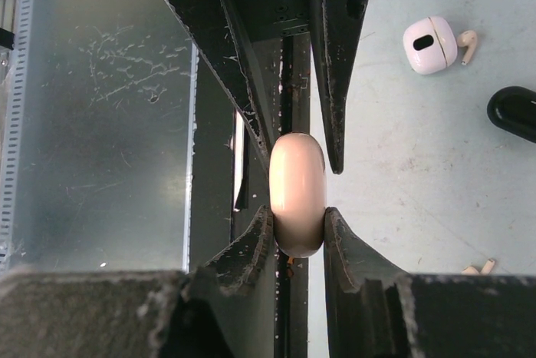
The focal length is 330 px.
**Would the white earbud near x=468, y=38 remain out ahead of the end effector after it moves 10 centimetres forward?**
Yes

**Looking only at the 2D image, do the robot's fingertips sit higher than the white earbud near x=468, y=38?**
No

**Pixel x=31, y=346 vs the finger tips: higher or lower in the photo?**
Lower

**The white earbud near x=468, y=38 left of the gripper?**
No

